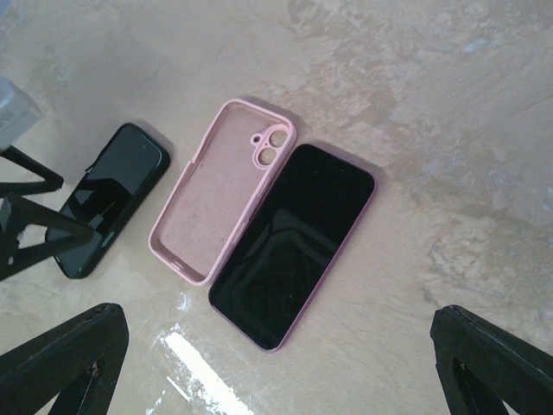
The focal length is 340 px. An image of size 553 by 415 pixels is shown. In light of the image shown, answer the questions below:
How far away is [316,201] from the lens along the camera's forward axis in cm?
24.6

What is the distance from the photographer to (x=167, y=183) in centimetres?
31.2

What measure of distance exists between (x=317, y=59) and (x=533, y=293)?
22.8 cm

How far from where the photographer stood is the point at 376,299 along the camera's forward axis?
22.4 centimetres

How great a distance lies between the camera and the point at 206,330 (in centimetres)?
26.3

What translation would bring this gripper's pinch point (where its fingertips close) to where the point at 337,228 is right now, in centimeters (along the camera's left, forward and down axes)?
(-4.2, 14.0, -1.7)

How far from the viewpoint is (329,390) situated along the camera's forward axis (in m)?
0.221

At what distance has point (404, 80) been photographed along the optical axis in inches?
9.93

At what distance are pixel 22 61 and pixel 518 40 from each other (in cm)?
56.9

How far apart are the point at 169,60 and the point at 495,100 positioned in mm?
298

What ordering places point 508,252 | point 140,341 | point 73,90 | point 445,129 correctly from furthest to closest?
point 73,90
point 140,341
point 445,129
point 508,252

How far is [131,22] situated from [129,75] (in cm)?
7.3

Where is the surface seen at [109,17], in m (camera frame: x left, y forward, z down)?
(0.204, 0.409, -0.229)

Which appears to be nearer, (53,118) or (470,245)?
(470,245)

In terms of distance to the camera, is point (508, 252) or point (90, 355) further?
point (508, 252)

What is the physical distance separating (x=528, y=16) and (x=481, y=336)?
258 millimetres

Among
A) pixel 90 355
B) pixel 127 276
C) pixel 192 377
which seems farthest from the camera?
pixel 127 276

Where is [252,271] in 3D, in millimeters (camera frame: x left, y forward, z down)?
(18, 252, 48)

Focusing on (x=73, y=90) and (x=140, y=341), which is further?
(x=73, y=90)

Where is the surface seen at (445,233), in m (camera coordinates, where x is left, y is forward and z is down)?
(-0.109, 0.218, 0.018)

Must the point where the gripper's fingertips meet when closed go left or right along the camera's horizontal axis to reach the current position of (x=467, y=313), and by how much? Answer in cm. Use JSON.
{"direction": "right", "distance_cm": 4.7}

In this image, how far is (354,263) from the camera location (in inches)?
9.23

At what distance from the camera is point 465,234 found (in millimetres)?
213

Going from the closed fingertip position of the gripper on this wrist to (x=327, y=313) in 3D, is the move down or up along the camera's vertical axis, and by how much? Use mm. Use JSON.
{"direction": "down", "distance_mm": 41}

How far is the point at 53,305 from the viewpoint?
330mm

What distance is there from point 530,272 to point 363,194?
10.8cm

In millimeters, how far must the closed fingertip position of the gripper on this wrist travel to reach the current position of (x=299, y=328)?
152
